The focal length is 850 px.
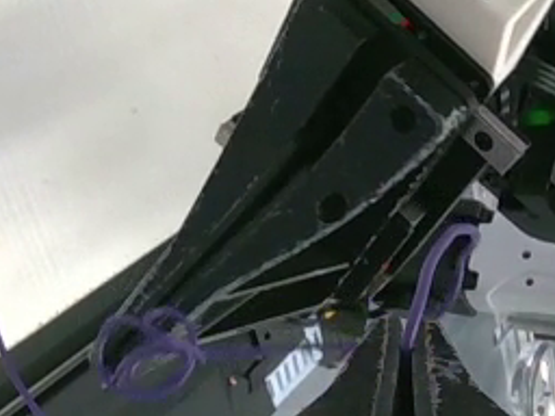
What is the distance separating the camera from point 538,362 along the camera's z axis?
957mm

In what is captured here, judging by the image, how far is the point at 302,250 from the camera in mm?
261

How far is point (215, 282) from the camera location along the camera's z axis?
0.245 metres

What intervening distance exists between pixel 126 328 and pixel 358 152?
0.082 metres

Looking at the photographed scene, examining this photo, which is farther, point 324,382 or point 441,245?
point 324,382

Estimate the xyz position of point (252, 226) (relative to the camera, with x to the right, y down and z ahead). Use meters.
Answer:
(-0.006, 0.005, 0.244)

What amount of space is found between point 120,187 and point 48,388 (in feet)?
0.403

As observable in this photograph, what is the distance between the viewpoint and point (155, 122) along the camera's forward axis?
546mm

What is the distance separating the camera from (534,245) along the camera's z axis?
539mm

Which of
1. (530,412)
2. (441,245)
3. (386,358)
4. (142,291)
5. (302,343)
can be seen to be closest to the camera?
(386,358)

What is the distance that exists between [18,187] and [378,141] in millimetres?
298

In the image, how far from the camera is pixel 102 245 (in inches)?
20.56

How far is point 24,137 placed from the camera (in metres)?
0.478

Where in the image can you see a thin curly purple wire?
[150,345]

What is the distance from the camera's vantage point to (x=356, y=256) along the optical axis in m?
0.271

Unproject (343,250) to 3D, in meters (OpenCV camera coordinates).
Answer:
(0.021, 0.013, 0.267)

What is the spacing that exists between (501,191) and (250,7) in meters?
0.314
